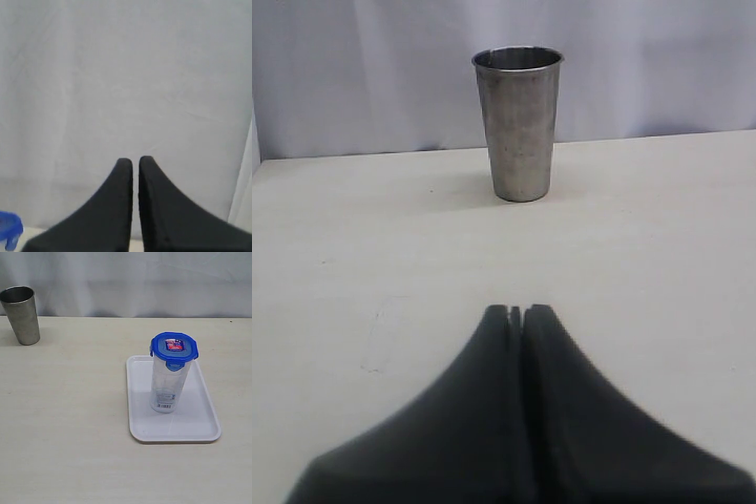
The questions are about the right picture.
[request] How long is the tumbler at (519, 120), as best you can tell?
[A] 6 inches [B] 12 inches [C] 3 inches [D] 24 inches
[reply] A
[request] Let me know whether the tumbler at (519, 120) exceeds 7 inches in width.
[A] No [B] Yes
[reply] A
